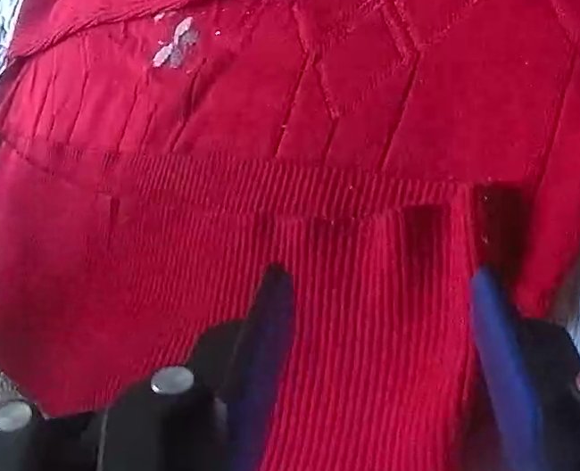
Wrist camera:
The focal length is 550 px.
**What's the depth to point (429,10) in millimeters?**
191

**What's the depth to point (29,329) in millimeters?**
281

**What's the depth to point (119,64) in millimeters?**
298

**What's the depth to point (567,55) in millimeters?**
155

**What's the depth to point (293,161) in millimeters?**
212

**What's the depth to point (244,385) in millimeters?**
89

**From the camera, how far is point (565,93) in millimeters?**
154

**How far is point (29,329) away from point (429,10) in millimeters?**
261

